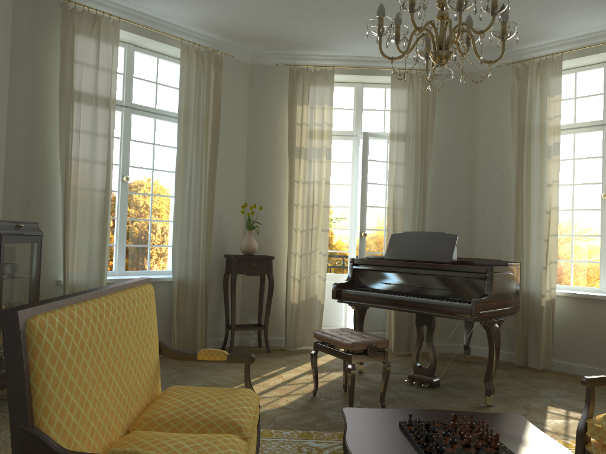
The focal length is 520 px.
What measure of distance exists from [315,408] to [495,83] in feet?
14.7

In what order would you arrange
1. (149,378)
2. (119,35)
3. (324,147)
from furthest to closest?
1. (324,147)
2. (119,35)
3. (149,378)

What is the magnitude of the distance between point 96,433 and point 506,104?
229 inches

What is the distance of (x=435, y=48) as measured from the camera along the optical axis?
2609mm

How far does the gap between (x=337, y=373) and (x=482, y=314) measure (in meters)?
1.72

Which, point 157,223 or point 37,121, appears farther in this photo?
point 157,223

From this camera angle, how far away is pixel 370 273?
5122mm

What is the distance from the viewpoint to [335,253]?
6.80 meters

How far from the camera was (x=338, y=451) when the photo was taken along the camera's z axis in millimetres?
3257

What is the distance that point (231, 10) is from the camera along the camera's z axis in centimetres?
529

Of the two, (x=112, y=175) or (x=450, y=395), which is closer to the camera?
(x=450, y=395)

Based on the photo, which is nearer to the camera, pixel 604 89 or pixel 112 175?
pixel 112 175

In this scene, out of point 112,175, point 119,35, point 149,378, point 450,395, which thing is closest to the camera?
point 149,378

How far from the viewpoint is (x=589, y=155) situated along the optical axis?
5.86 m

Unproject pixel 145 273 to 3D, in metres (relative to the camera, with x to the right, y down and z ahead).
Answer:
(-1.77, 0.52, 5.89)

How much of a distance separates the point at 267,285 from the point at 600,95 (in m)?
4.36

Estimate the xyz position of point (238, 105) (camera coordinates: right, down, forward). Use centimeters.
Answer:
(-79, -149, 643)

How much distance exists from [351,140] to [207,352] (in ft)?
15.1

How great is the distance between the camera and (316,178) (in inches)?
250

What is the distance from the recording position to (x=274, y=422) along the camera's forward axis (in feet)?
12.3

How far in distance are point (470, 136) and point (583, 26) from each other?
1680 millimetres

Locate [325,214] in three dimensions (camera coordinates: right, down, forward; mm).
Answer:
(267, -146, 6317)

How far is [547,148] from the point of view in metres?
5.68
